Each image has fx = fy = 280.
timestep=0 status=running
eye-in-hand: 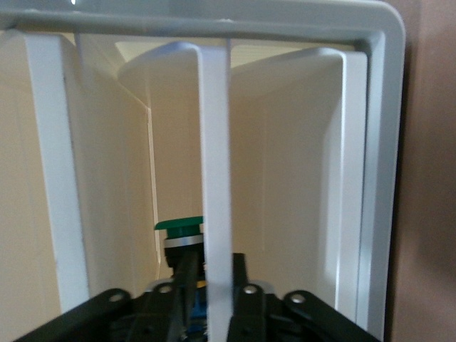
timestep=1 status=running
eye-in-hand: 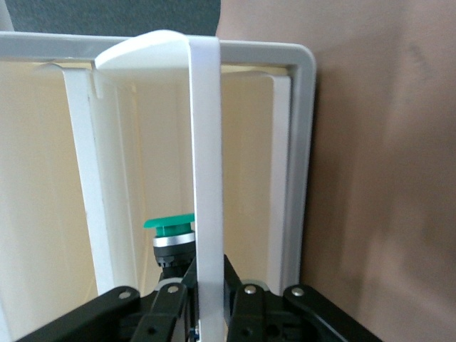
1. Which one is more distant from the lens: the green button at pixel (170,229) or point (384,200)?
green button at pixel (170,229)
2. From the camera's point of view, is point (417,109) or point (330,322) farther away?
point (417,109)
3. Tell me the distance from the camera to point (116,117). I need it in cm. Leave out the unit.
21.6
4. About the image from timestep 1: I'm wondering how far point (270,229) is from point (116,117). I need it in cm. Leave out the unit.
15.3
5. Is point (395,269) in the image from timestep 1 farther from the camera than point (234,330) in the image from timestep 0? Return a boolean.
True
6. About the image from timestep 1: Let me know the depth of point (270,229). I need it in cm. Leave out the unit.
22.7
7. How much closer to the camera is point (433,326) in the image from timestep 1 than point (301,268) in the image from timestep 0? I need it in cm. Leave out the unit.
8.4
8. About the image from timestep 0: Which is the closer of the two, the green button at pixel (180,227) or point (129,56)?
point (129,56)
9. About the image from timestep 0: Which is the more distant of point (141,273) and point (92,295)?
point (141,273)
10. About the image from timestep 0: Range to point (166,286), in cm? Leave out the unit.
12.1
